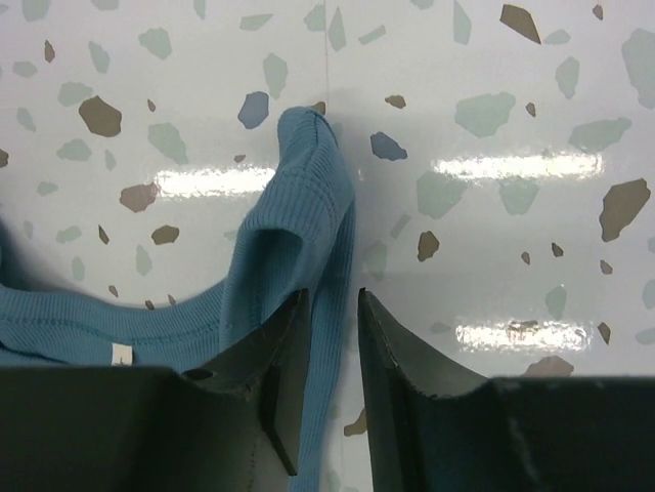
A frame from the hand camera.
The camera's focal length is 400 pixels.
The gap between the jaw tips and the ribbed cloth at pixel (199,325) is about 71 millimetres.
